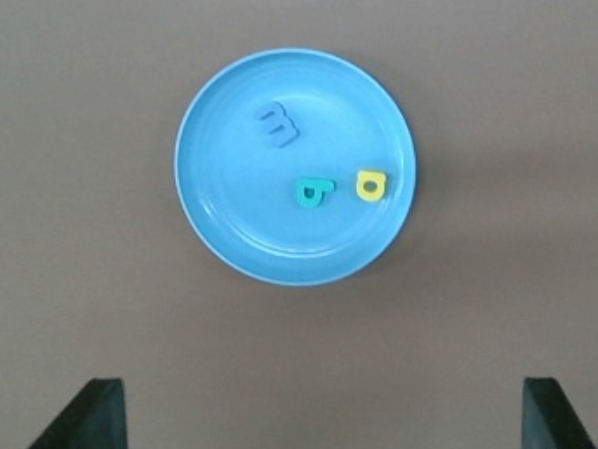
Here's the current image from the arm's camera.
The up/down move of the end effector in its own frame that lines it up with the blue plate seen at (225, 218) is 4.1 centimeters down.
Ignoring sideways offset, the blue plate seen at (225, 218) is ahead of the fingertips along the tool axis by 40.5 centimeters.
